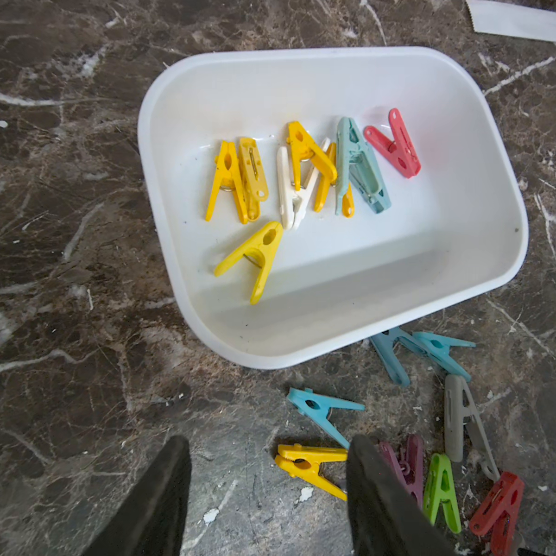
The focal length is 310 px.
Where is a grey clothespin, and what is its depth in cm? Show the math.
Pixel: (458, 410)
Edge pixels: (445, 436), (482, 424)
Size in pixels = √((482 - 445)² + (436 - 424)²) = 39 px
True size ≈ 3.1 cm
Distance = focal length × true size / size in pixels = 310 × 3.1 / 39 = 24.6 cm
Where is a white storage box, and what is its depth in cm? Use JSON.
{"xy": [368, 271], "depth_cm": 24.8}
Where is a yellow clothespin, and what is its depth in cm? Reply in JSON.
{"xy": [300, 460], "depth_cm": 20.8}
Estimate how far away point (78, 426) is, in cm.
18.0
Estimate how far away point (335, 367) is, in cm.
23.0
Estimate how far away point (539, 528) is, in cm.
25.6
